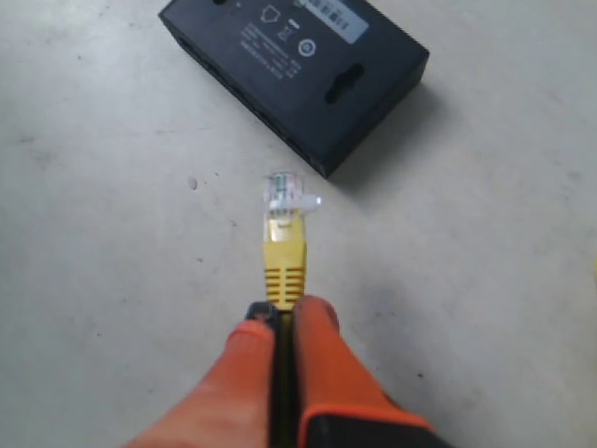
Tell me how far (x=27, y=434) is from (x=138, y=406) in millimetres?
43

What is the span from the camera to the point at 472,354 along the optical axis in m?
0.170

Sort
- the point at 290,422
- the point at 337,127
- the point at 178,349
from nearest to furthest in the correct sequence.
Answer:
the point at 290,422
the point at 337,127
the point at 178,349

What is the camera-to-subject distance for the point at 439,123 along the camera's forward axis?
18.1 centimetres

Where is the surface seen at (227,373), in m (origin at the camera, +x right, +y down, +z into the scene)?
(-0.012, 0.025, 0.083)

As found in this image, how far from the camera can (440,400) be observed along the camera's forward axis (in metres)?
0.170

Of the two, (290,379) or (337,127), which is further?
(337,127)

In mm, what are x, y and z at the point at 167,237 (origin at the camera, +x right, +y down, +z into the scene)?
(-50, 5, 186)

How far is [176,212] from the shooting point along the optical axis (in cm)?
18.7

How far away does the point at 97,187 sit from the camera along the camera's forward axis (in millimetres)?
192

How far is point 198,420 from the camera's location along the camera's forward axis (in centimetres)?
7.0

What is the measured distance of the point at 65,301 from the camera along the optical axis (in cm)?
18.8

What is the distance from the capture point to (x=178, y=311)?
18.3cm

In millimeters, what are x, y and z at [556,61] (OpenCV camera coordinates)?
(93, -59, 179)

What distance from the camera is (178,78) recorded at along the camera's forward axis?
0.636 feet

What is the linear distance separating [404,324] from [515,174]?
6.6 centimetres

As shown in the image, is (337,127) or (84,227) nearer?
(337,127)

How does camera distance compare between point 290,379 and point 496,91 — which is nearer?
point 290,379

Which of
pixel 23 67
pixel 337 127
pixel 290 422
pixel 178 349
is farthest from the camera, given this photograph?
pixel 23 67

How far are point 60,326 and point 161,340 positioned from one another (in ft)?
0.131

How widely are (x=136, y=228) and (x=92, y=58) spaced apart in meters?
0.074

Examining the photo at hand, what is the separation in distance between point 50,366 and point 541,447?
0.567ft
